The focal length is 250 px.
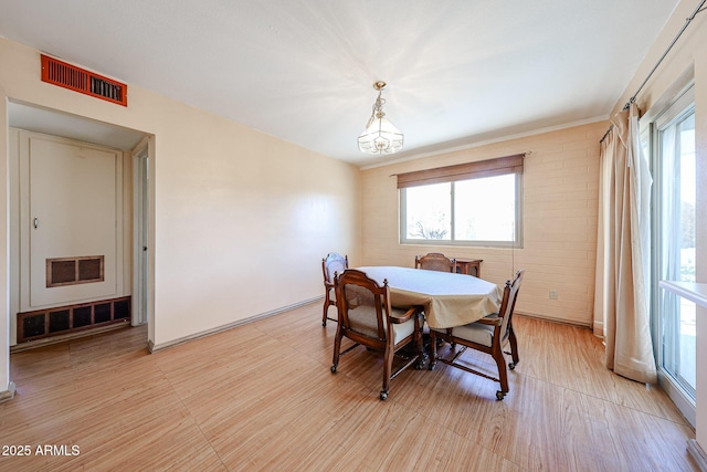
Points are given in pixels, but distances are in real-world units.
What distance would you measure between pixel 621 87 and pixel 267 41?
3098 millimetres

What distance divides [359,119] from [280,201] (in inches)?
62.1

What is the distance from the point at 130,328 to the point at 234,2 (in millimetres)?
3664

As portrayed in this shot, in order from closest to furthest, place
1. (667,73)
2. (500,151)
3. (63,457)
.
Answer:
1. (63,457)
2. (667,73)
3. (500,151)

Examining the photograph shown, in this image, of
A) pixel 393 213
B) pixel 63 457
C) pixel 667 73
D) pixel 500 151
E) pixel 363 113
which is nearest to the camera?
pixel 63 457

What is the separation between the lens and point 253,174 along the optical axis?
3258 mm

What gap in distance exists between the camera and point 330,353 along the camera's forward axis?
7.91 feet

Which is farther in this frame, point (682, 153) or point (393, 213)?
point (393, 213)

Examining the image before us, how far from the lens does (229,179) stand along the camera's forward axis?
3.01 meters

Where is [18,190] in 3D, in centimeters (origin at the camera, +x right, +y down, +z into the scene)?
(-349, -47, 257)

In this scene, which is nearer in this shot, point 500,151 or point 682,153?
point 682,153

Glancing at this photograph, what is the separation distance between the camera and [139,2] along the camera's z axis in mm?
1447

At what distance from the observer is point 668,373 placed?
5.94ft

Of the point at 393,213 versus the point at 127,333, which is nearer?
the point at 127,333

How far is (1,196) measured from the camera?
171 centimetres

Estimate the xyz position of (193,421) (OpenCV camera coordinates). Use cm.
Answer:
(-101, 117, 157)

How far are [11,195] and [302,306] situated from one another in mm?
3425

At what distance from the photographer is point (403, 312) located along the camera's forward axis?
222cm

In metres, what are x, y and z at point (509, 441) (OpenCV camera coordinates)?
(0.89, 1.17, 1.41)

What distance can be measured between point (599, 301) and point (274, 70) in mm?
4037

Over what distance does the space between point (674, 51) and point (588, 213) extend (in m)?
1.87

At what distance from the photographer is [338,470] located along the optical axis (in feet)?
4.11

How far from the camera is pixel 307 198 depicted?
13.1ft
